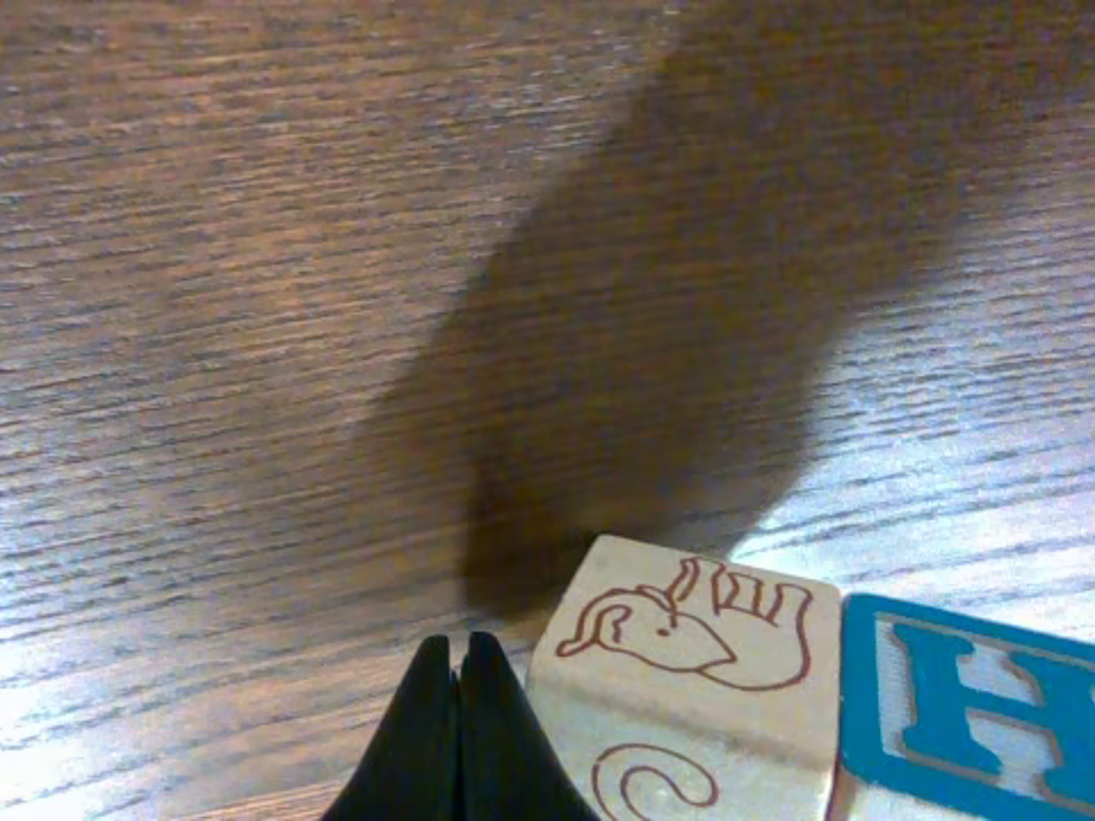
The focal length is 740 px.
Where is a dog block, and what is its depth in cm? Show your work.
Position in the image: (683, 669)
Opposite edges: (530, 676), (838, 683)
Size in pixels = √((838 − 530)² + (683 − 676)²) = 308 px
Real size ≈ 3.3 cm
Depth = focal length × real size / size in pixels = 740 × 3.3 / 308 = 7.9 cm
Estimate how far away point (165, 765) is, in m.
0.103
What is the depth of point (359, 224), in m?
0.081
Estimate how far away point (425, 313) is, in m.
0.086
